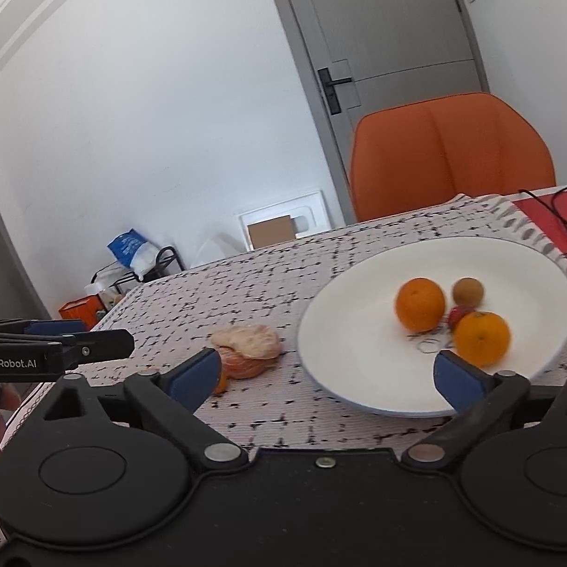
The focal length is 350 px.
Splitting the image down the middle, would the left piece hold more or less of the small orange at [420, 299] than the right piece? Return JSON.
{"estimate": "less"}
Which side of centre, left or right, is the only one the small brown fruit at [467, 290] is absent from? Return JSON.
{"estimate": "left"}
